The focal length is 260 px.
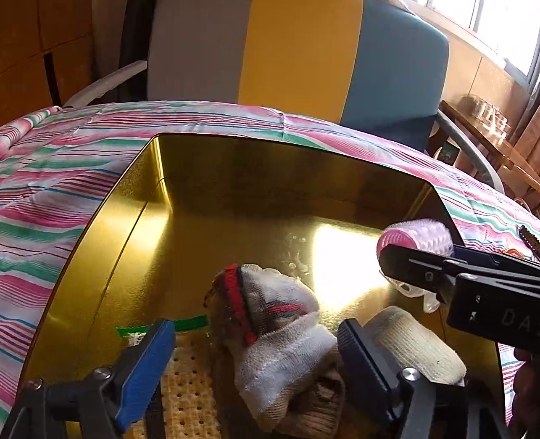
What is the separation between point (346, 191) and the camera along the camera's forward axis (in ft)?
0.799

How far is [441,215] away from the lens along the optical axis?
0.655ft

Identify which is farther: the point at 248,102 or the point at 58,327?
the point at 248,102

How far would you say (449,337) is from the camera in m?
0.154

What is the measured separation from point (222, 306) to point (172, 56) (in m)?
0.987

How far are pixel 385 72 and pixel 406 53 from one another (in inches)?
4.82

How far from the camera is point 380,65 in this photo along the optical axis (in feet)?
2.382

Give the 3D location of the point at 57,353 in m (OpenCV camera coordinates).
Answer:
(-0.117, 0.070, 0.091)

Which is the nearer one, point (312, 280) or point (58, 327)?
point (58, 327)

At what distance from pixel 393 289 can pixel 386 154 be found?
23.7cm

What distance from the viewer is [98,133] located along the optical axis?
31.2 centimetres

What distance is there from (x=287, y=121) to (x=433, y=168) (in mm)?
258

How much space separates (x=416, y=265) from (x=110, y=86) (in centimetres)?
88.7

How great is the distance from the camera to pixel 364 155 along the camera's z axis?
0.336 m

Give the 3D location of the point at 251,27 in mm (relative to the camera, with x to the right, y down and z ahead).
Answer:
(-51, -661, 706)

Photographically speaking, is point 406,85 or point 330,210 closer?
point 330,210

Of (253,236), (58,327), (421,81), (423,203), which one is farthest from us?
(421,81)

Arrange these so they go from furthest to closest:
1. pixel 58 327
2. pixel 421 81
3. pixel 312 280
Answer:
pixel 421 81, pixel 312 280, pixel 58 327

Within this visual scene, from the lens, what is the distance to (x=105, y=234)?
0.150 m

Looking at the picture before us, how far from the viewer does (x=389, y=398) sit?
0.189 feet

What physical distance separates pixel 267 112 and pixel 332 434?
0.404 metres

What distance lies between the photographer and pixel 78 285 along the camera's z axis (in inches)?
4.68

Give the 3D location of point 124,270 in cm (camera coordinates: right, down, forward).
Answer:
(-10.7, 3.5, 16.6)
